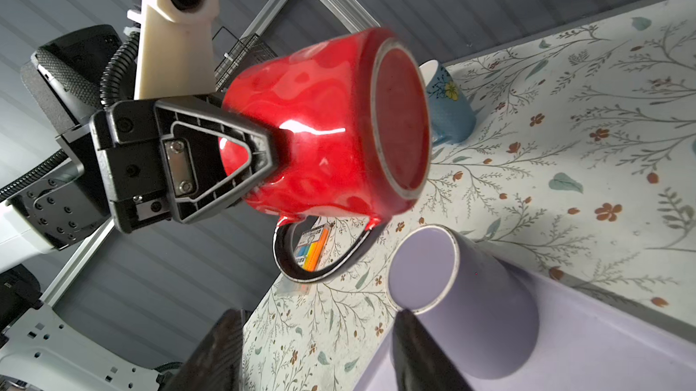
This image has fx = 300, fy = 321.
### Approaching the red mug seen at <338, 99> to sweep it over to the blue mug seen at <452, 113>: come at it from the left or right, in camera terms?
Left.

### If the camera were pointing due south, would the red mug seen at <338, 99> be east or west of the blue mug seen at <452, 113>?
East.

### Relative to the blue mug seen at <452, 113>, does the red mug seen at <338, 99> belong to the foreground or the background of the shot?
The foreground.

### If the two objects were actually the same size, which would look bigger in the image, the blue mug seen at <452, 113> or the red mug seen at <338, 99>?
The red mug.

